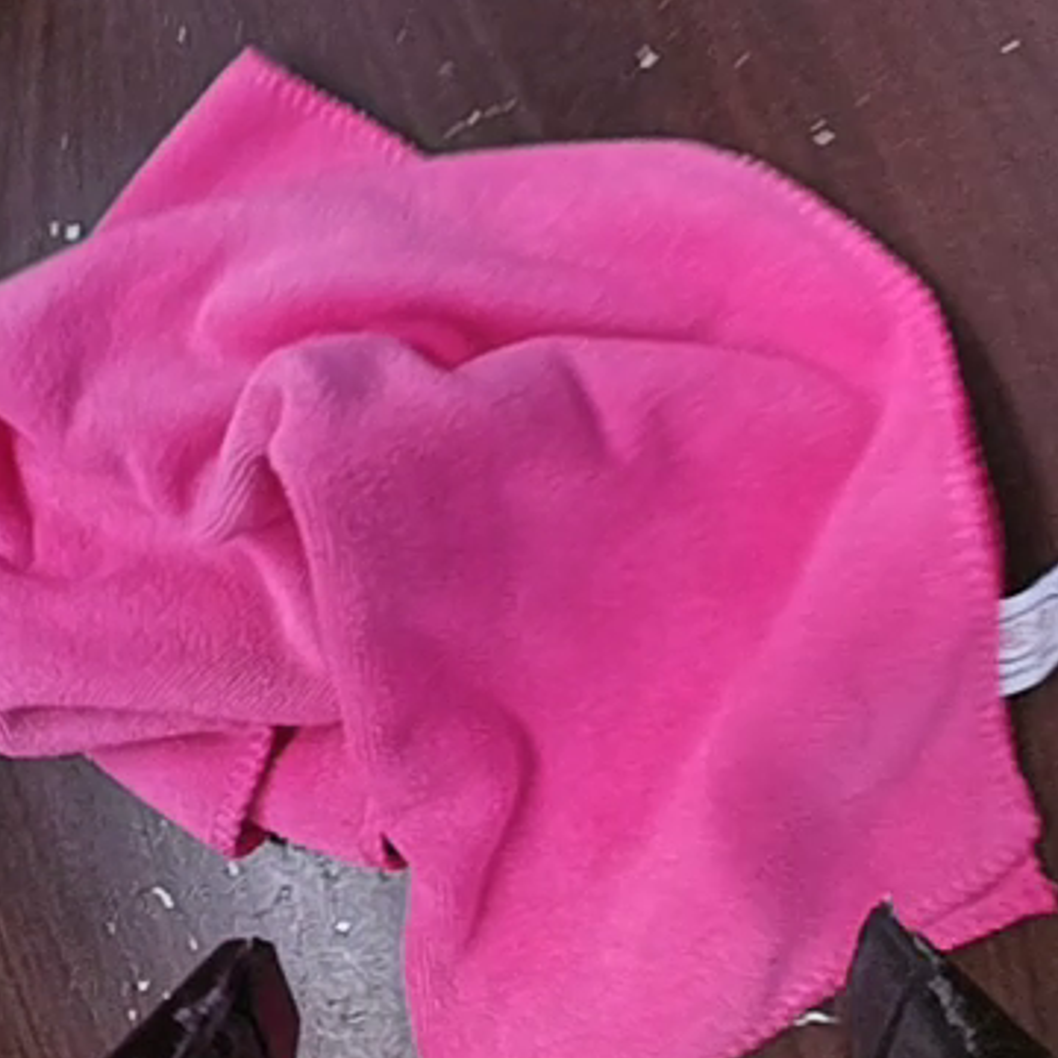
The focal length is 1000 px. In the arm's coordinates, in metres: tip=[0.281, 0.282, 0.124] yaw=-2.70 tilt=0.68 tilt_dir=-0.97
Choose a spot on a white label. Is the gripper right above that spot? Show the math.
White label: at (1041, 621)
Where the gripper would land: (633, 863)
Error right in the image: about 0.085 m
Error up in the image: about 0.044 m
Image right, in the arm's axes = (cos(yaw), sin(yaw)) = (cos(-2.70), sin(-2.70)) = (-0.904, -0.427)
Image up, in the arm's axes = (-sin(yaw), cos(yaw)) = (0.427, -0.904)
Move = error right * image right + error up * image up = 0.085 * (-0.904, -0.427) + 0.044 * (0.427, -0.904) = (-0.058, -0.076) m
Goal = tip + move = (0.281, 0.282) + (-0.058, -0.076) = (0.223, 0.206) m
Length of the move = sqrt((-0.058)^2 + (-0.076)^2) = 0.096 m
Lined up (within 0.02 m)? 0.096 >= 0.02, so no
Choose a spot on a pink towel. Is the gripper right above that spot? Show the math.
Pink towel: at (498, 524)
Where the gripper would land: (633, 863)
Error right in the image: about -0.022 m
Error up in the image: about 0.066 m
Image right, in the arm's axes = (cos(yaw), sin(yaw)) = (cos(-2.70), sin(-2.70)) = (-0.904, -0.427)
Image up, in the arm's axes = (-sin(yaw), cos(yaw)) = (0.427, -0.904)
Move = error right * image right + error up * image up = -0.022 * (-0.904, -0.427) + 0.066 * (0.427, -0.904) = (0.048, -0.050) m
Goal = tip + move = (0.281, 0.282) + (0.048, -0.050) = (0.329, 0.232) m
Length of the move = sqrt(0.048^2 + (-0.050)^2) = 0.069 m
Lined up (within 0.02 m)? 0.069 >= 0.02, so no
